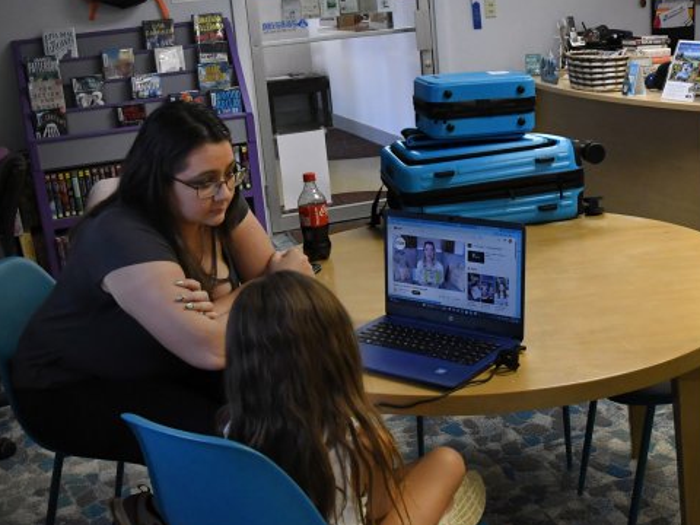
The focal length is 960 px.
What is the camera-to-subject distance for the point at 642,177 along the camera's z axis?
4.86 m

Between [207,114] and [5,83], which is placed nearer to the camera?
[207,114]

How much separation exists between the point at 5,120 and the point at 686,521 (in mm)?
4222

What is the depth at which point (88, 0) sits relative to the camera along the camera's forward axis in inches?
197

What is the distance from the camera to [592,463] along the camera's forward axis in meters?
2.74

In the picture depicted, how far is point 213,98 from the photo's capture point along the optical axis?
5.05m

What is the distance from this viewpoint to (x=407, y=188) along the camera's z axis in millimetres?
2591

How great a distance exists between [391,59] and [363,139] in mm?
1114

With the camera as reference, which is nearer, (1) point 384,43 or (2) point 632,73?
(2) point 632,73

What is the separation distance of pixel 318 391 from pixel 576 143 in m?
1.59

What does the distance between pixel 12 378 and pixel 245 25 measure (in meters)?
3.54

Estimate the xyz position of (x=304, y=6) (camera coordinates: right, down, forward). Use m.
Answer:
(-0.26, -1.46, 5.46)

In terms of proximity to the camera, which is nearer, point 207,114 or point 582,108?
point 207,114

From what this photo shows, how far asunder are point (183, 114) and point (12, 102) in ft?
11.2

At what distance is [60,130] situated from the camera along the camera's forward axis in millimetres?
4936

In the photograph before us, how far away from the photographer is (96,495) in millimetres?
2848

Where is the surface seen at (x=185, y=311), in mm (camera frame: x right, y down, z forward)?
(-317, 94, 1880)

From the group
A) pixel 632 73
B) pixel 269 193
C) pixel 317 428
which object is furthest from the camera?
pixel 269 193

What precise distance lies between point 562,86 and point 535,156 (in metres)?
2.67

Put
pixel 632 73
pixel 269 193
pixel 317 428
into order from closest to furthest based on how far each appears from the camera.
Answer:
pixel 317 428
pixel 632 73
pixel 269 193

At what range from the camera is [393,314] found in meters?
2.01

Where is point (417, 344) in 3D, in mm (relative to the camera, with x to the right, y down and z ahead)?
(133, 160, 1867)

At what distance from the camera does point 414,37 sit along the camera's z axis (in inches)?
223
